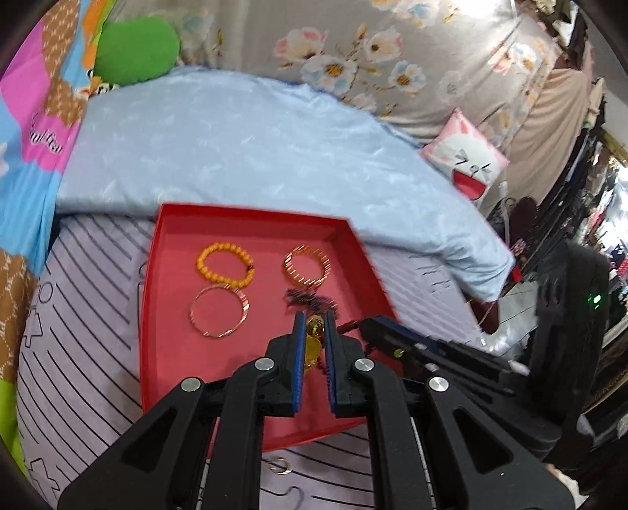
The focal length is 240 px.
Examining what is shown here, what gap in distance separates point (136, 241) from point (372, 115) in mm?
1082

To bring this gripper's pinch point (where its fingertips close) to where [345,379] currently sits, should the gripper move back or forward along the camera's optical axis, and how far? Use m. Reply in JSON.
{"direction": "back", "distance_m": 0.060}

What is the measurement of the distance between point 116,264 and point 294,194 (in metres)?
0.257

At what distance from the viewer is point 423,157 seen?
932 millimetres

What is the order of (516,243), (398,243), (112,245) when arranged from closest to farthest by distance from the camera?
(112,245)
(398,243)
(516,243)

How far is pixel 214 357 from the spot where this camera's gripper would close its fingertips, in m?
0.122

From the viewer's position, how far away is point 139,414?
127 mm

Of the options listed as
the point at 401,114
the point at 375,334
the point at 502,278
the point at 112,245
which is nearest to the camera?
the point at 375,334

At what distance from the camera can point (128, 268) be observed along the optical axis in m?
0.204

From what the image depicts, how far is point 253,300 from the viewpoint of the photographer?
24.7cm

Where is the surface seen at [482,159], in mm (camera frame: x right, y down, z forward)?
(755, -427, 828)

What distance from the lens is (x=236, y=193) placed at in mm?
296

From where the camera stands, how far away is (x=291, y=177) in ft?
1.218

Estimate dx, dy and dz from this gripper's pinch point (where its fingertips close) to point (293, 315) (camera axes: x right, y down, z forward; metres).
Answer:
(-0.022, 0.030, 0.123)

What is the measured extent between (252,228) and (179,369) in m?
0.182

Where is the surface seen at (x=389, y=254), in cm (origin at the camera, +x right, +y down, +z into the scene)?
(12.7, -0.2, 39.5)

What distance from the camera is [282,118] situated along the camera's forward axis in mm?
549

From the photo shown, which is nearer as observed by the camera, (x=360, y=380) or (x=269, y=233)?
(x=360, y=380)

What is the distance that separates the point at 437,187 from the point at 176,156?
2.521 feet

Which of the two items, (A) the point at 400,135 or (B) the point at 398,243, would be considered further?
(A) the point at 400,135

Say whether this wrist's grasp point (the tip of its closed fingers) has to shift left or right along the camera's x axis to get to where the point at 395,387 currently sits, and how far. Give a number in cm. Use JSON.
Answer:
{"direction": "right", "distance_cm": 2.5}

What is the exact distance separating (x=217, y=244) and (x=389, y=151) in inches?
27.02

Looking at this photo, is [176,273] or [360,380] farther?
[176,273]

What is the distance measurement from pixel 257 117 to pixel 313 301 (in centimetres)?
46.2

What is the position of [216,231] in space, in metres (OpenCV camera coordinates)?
(-0.117, -0.029, 0.272)

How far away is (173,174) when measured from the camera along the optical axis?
268 millimetres

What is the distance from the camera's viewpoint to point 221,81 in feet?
2.048
